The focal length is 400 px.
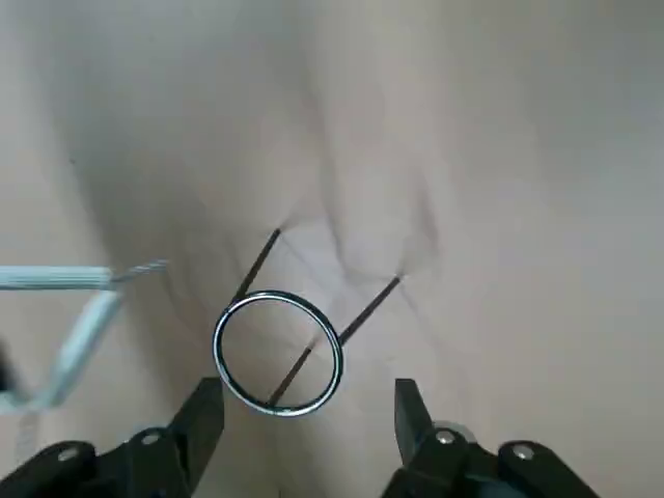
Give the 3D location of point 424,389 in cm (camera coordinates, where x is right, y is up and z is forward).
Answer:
(8.4, -12.8, 36.9)

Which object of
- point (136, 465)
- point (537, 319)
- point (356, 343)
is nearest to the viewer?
point (136, 465)

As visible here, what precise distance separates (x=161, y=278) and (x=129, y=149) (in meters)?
0.125

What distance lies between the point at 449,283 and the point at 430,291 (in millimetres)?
18

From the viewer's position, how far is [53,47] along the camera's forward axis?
36.0cm

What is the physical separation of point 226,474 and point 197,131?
0.365 metres

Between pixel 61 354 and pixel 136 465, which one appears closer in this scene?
pixel 136 465

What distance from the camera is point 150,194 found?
0.376 meters

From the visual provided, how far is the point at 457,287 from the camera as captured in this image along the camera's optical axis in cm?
33.9

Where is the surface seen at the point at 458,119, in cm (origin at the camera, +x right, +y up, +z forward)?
(9.6, 10.1, 30.7)

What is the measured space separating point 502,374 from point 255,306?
0.231 metres

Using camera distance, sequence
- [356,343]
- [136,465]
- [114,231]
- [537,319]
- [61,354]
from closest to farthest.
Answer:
1. [136,465]
2. [537,319]
3. [356,343]
4. [114,231]
5. [61,354]

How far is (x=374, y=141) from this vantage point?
12.74 inches

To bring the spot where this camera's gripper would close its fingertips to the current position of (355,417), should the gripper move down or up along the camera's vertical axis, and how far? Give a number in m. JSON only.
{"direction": "down", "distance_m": 0.108}

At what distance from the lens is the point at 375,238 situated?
1.125 feet

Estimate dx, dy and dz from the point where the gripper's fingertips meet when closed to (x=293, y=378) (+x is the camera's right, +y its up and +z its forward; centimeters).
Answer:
(-3.1, -7.0, 23.8)

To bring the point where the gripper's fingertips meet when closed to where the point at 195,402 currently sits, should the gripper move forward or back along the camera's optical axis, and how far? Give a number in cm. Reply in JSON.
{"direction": "back", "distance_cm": 3.2}

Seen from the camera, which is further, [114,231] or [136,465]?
[114,231]

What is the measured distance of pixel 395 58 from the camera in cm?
30.5

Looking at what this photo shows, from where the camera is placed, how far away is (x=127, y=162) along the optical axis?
1.224ft

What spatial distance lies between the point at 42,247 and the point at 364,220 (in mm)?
341

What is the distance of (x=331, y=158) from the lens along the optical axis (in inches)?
13.14

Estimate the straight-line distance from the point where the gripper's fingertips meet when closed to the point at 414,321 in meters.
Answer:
0.214

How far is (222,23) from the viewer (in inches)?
12.80

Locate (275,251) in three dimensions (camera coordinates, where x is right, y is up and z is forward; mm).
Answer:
(-52, -1, 364)

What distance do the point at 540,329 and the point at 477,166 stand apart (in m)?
0.146

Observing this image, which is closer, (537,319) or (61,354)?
(537,319)
